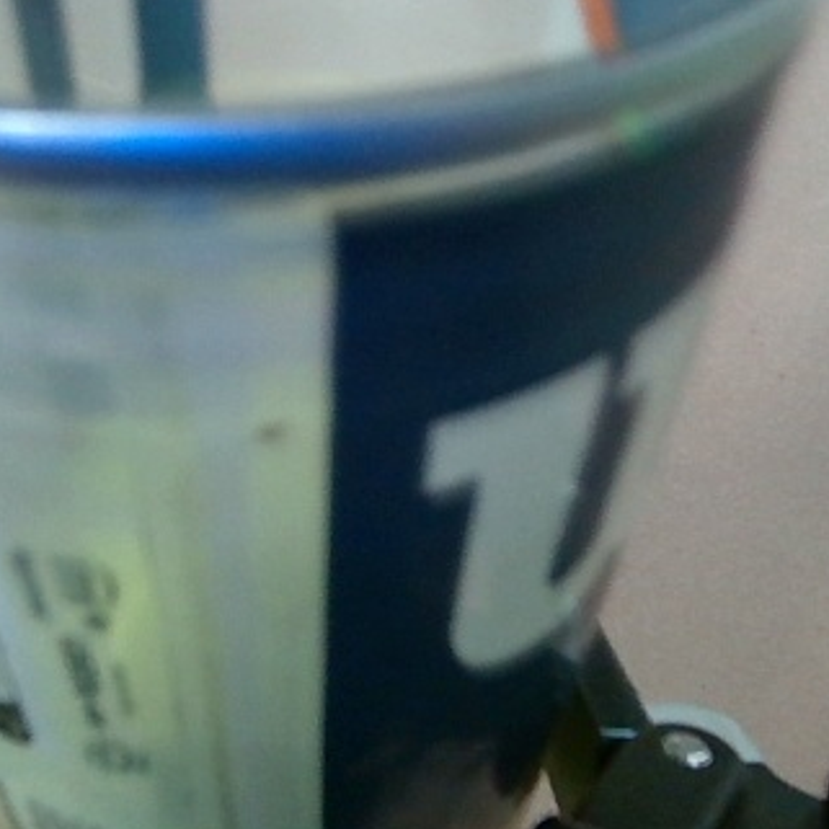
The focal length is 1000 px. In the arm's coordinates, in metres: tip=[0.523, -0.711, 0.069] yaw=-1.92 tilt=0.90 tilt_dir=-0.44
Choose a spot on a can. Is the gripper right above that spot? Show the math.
Can: at (269, 293)
Spot straight below the gripper: (268, 655)
Offset right in the image ≈ -0.004 m
Offset up in the image ≈ -0.014 m, after correcting for the viewing angle (in raw pixels, the point is above the landing spot)
Image right, in the arm's axes = (cos(yaw), sin(yaw)) = (cos(-1.92), sin(-1.92)) = (-0.342, -0.940)
Image up, in the arm's axes = (-sin(yaw), cos(yaw)) = (0.940, -0.342)
Move = offset right × image right + offset up × image up = -0.004 × (-0.342, -0.940) + (-0.014) × (0.940, -0.342) = (-0.012, 0.009) m
New position = tip + move = (0.523, -0.711) + (-0.012, 0.009) = (0.511, -0.702) m
Length of the move = √((-0.012)² + 0.009²) = 0.015 m
Lined up (within 0.02 m)? 0.015 < 0.02, so yes
